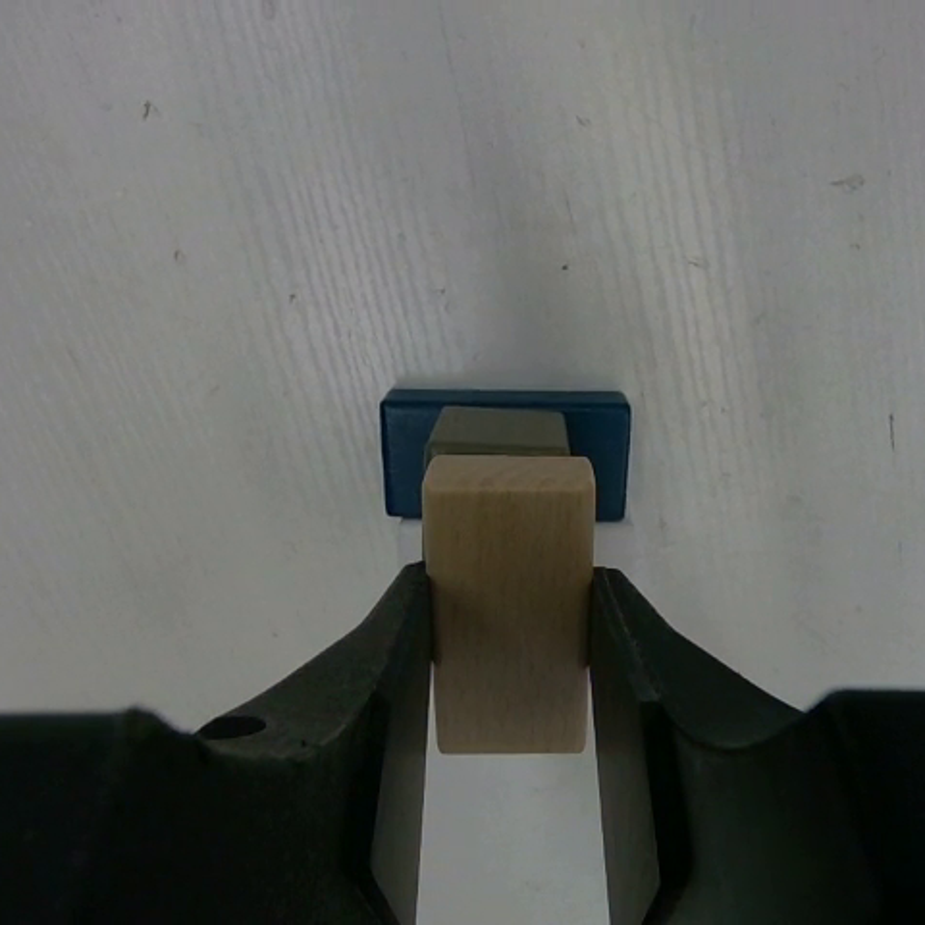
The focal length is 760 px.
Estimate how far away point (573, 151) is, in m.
0.169
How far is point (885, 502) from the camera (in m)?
0.197
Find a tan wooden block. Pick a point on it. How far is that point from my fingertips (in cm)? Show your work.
Where the fingertips would meet: pixel (519, 566), depth ≈ 14.9 cm
Tan wooden block: pixel (507, 600), depth ≈ 13.8 cm
Forward = object depth − fingertip depth = 13.8 − 14.9 = -1.1 cm
Right of the fingertips ≈ -0.2 cm
Down from the fingertips ≈ 0.5 cm
Total distance = √(forward² + right² + down²) = √((-1.1)² + (-0.2)² + 0.5²) = 1.2 cm
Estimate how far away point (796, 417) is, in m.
0.190
